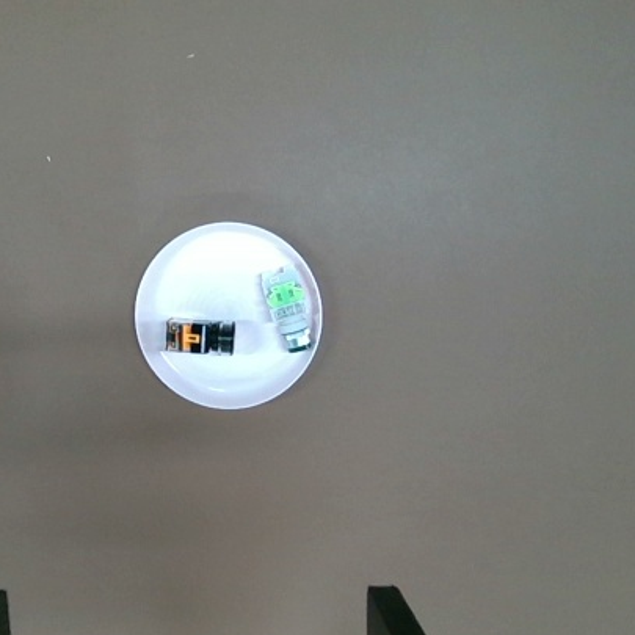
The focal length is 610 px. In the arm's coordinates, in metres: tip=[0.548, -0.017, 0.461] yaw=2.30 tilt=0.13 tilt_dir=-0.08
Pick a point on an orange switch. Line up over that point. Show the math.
Orange switch: pixel (201, 339)
Spot straight below the gripper: (255, 345)
Gap right in the picture ≈ -0.051 m
Gap up in the picture ≈ 0.011 m
Picture right, in the arm's axes = (cos(yaw), sin(yaw)) = (cos(2.30), sin(2.30)) = (-0.666, 0.746)
Picture up, in the arm's axes = (-sin(yaw), cos(yaw)) = (-0.746, -0.666)
Move = gap right × picture right + gap up × picture up = -0.051 × (-0.666, 0.746) + 0.011 × (-0.746, -0.666) = (0.026, -0.045) m
New position = tip + move = (0.548, -0.017) + (0.026, -0.045) = (0.574, -0.062) m
Distance to move = √(0.026² + (-0.045)²) = 0.052 m
Lined up before the move (within 0.02 m)? 0.052 ≥ 0.02, so no
